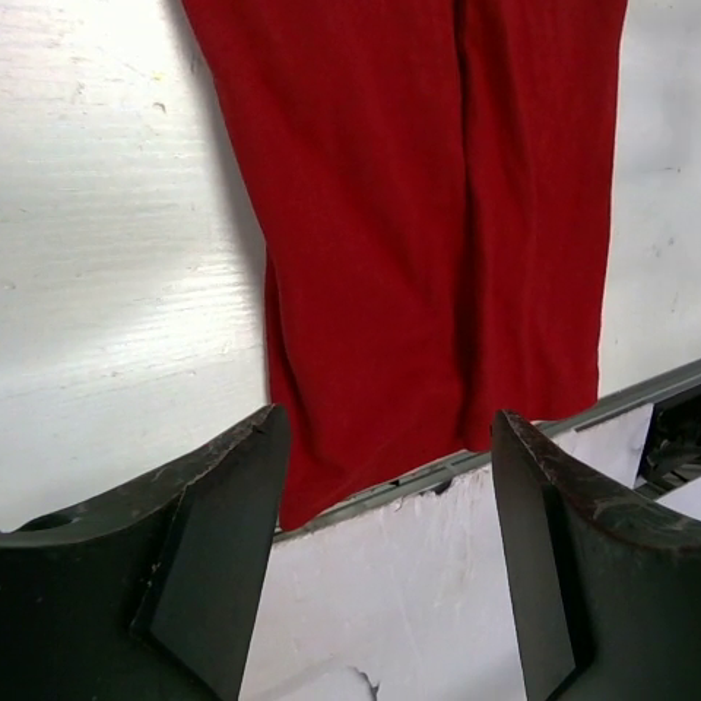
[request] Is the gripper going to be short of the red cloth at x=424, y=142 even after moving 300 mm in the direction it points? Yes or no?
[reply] No.
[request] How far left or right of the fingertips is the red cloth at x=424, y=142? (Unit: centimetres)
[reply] About 1.1 cm to the right, I think.
